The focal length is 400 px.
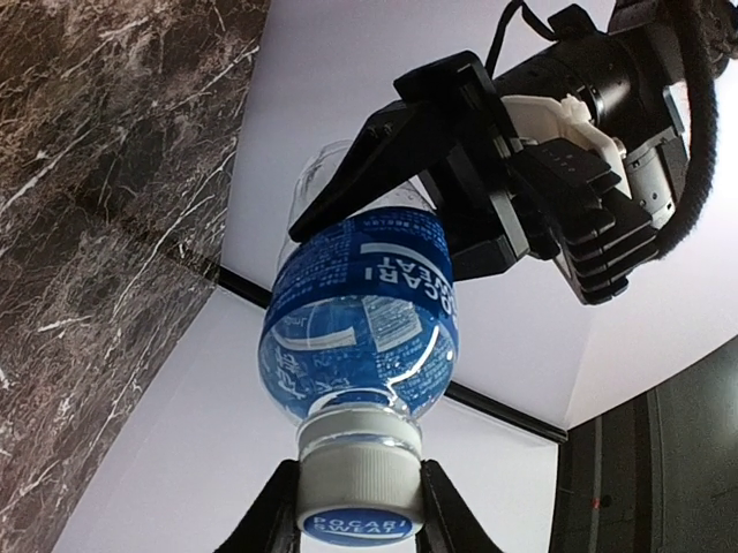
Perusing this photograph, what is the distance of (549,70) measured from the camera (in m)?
0.16

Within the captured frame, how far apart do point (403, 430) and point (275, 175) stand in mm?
575

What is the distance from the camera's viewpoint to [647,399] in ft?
6.41

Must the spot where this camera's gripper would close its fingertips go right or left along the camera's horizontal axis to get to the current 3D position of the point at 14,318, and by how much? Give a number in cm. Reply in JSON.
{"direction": "left", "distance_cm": 26.6}

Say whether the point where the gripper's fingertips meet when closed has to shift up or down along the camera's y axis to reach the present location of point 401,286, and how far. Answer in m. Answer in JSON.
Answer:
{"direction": "up", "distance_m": 0.050}

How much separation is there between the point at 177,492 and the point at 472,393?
0.66 meters

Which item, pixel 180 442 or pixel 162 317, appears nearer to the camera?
pixel 162 317

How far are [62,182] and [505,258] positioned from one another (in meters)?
0.29

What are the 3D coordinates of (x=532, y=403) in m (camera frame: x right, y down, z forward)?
(0.414, 0.301, 0.848)

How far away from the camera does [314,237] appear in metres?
0.14

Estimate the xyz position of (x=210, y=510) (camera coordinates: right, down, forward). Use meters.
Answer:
(-0.253, 0.398, 0.562)

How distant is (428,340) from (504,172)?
0.269ft

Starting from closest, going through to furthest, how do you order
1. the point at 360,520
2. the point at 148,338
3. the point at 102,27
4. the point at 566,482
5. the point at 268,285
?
the point at 360,520 → the point at 102,27 → the point at 148,338 → the point at 268,285 → the point at 566,482

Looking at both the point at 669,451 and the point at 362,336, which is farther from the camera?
the point at 669,451

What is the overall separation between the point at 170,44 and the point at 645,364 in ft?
3.00

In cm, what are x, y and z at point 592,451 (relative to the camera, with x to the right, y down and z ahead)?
(158.8, 117.8, 218.4)

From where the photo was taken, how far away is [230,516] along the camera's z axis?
0.57 meters

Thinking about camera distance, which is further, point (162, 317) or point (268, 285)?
point (268, 285)

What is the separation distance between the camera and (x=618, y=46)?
0.498 ft

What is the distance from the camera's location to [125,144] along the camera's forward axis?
0.916 ft

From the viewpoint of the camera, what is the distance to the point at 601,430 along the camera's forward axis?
2.20 metres

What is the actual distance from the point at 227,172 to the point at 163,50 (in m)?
0.29

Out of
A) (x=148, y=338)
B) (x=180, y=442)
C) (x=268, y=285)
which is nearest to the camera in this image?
(x=148, y=338)

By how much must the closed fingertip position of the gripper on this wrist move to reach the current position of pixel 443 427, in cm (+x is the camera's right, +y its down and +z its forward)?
(18.7, 27.9, 72.0)

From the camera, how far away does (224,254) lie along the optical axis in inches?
31.17

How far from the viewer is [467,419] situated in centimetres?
84.7

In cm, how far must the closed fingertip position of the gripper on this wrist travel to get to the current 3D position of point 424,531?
2.2
